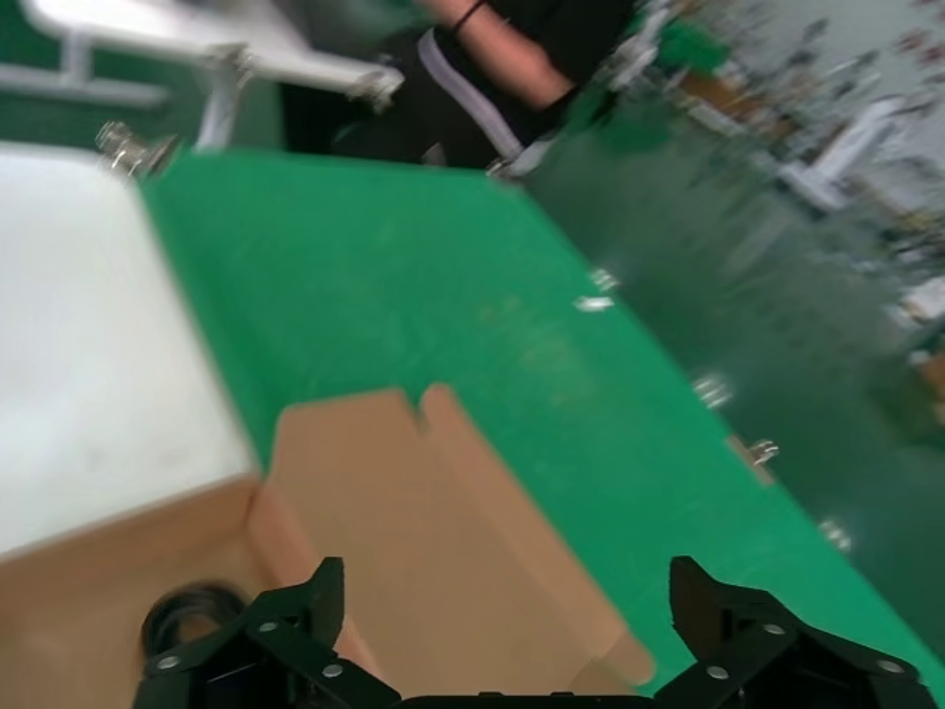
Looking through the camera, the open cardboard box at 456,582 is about 0.429 m away.
